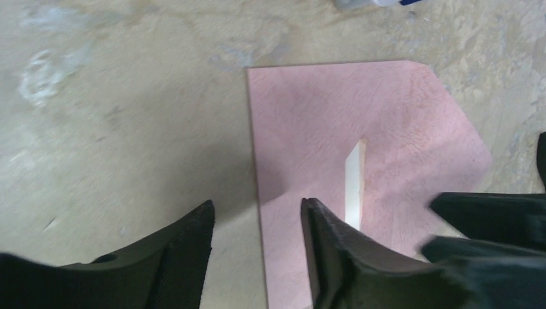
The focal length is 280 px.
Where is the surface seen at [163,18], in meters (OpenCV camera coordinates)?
(-0.051, -0.062, 0.122)

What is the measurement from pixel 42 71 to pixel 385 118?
0.187m

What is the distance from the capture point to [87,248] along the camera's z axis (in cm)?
13.1

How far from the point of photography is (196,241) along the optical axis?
4.29 inches

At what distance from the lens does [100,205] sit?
0.129m

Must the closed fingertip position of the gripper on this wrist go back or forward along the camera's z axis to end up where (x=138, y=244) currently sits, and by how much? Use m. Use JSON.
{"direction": "back", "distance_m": 0.065}

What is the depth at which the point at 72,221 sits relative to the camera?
0.126 metres

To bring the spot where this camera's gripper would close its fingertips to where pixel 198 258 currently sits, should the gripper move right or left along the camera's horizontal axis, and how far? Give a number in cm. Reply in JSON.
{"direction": "left", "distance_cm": 2.4}

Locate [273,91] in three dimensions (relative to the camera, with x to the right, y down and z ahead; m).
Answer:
(-0.002, -0.036, 0.151)

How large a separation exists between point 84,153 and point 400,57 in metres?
0.190

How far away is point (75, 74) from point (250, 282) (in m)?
0.146

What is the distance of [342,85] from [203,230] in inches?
4.54

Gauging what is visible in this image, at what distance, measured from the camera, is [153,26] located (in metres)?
0.121

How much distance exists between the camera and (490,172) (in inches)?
10.34

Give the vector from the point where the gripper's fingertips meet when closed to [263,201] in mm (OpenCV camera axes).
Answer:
(-1, 2, 17)

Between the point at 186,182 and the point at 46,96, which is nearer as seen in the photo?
the point at 46,96

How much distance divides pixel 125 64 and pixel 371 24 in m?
0.139

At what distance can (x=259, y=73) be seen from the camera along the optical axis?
0.478ft

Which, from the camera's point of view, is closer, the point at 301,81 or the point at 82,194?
the point at 82,194

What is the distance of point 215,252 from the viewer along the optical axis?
16.0cm

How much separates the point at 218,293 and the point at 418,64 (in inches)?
7.91

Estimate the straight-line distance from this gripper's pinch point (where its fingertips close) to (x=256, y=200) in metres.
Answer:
0.016

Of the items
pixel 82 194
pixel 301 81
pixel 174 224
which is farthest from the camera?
pixel 301 81

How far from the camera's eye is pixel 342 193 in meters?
0.190

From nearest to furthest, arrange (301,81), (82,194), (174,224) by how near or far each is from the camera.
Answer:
(174,224) → (82,194) → (301,81)

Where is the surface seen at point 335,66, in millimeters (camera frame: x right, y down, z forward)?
(34, -53, 164)
